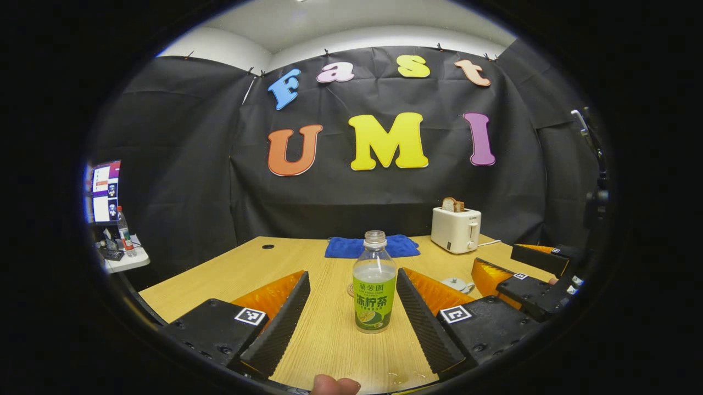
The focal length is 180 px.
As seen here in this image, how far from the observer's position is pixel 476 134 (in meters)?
0.612

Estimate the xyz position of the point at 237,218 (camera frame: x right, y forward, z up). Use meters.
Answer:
(-0.599, 0.781, -0.104)

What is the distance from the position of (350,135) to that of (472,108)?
2.166 ft

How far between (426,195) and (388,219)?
200 mm

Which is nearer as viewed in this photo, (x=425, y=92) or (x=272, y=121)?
(x=425, y=92)

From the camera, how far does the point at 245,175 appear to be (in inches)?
31.15

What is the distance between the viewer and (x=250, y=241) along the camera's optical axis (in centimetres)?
67.3

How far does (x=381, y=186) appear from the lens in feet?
2.366

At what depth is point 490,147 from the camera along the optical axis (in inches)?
23.88

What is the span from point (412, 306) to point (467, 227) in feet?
1.590

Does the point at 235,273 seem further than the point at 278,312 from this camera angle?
Yes

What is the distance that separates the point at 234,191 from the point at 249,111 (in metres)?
0.575

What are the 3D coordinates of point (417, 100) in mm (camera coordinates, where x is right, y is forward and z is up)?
(325, 684, 564)

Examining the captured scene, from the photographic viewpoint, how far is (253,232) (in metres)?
0.805

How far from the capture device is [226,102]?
0.680 m

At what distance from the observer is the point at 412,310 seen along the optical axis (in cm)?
9.5

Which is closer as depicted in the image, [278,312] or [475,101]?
[278,312]
